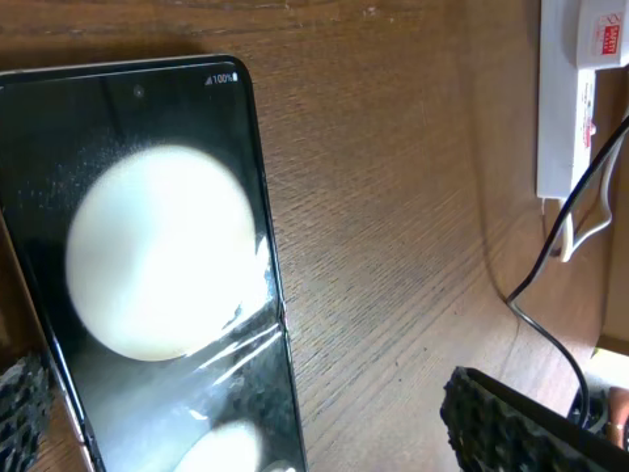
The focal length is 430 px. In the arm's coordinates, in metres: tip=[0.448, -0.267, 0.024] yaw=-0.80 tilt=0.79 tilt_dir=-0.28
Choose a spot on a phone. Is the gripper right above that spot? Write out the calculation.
Phone: at (115, 143)
Where the gripper would land: (181, 351)
Offset right in the picture ≈ -0.019 m
Offset up in the picture ≈ 0.055 m
Picture right, in the arm's axes = (cos(yaw), sin(yaw)) = (cos(-0.80), sin(-0.80)) = (0.697, -0.717)
Picture up, in the arm's axes = (-sin(yaw), cos(yaw)) = (0.717, 0.697)
Move = offset right × picture right + offset up × picture up = -0.019 × (0.697, -0.717) + 0.055 × (0.717, 0.697) = (0.026, 0.052) m
Goal = tip + move = (0.448, -0.267) + (0.026, 0.052) = (0.474, -0.215) m
Length of the move = √(0.026² + 0.052²) = 0.058 m
Lined up (within 0.02 m)? 0.058 ≥ 0.02, so no
